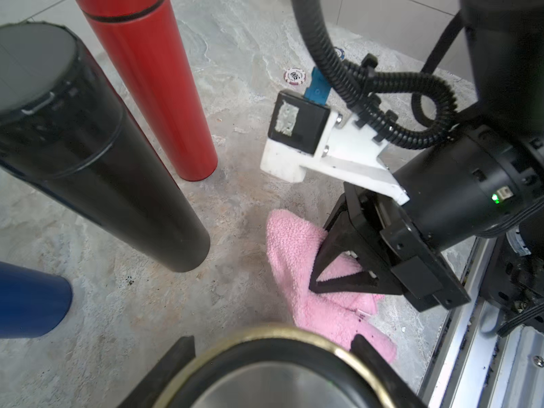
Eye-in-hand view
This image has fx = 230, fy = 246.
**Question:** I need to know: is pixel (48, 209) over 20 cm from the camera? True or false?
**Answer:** true

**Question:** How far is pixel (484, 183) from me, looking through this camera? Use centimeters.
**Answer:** ~11.5 cm

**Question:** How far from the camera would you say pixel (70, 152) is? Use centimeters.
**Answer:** ~10.2 cm

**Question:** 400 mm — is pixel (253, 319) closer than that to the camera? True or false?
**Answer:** true

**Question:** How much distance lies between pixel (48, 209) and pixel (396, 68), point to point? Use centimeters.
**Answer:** ~60.3 cm

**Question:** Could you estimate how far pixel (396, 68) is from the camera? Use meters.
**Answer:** ~0.435 m

